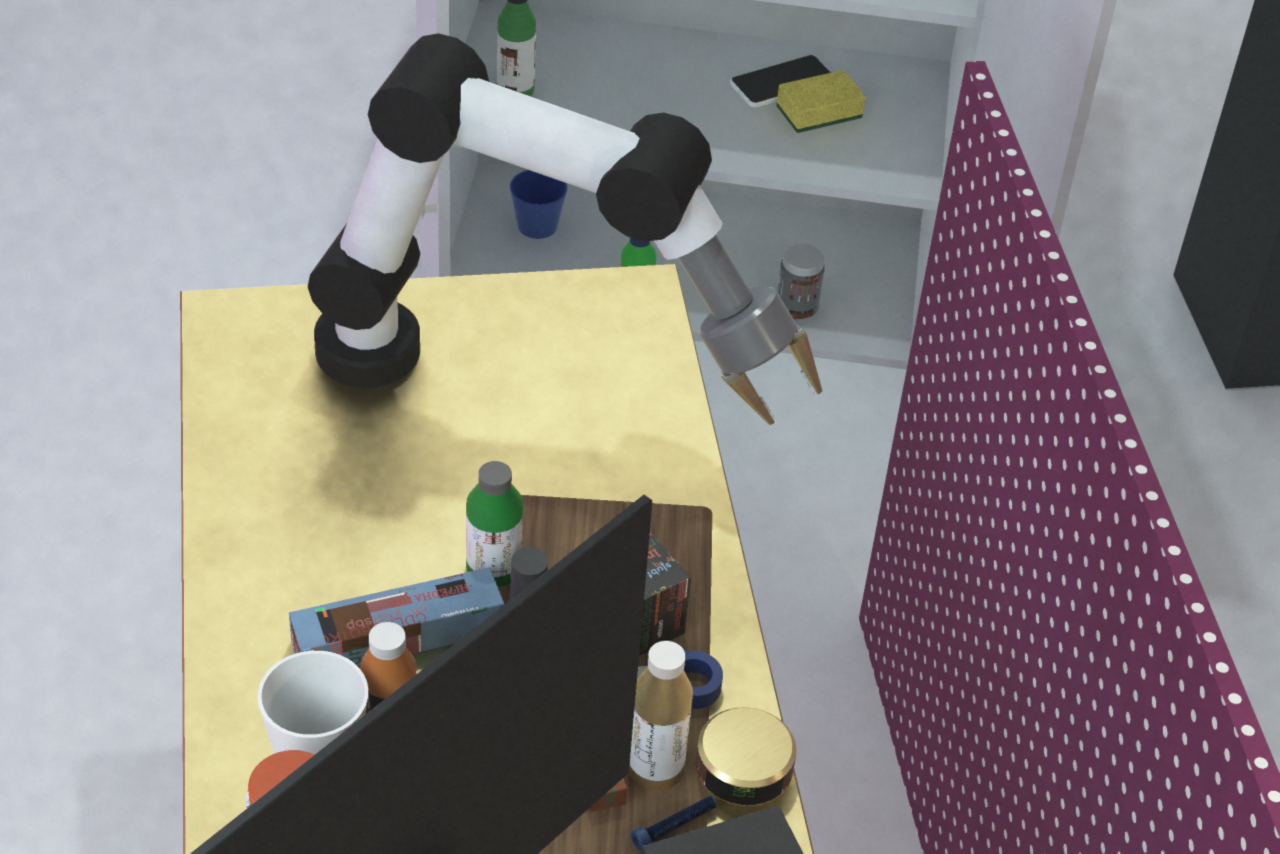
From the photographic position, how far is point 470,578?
6.744ft

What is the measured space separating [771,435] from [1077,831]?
3.713ft

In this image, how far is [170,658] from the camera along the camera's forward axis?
111.47 inches

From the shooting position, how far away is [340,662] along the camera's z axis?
1.90 meters

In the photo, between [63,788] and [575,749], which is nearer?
[575,749]

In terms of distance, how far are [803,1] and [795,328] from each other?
2.845ft

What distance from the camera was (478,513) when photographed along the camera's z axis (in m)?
2.04

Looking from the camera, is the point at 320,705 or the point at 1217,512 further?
the point at 1217,512

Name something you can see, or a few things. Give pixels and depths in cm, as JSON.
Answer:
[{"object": "cup", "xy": [311, 700], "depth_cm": 193.2}, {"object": "bolt", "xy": [671, 822], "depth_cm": 191.4}]

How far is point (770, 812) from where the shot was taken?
1883mm

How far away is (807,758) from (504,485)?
0.89m

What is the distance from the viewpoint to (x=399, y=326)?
2293mm

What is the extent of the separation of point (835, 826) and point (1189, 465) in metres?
0.82

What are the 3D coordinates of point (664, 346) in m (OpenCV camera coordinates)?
(0.025, -0.083, 2.345)

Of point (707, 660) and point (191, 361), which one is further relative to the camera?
point (191, 361)

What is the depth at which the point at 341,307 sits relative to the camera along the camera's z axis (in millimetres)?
2215

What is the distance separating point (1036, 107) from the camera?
2645mm

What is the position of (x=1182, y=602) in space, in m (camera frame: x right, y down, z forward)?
(0.434, 0.140, 1.819)
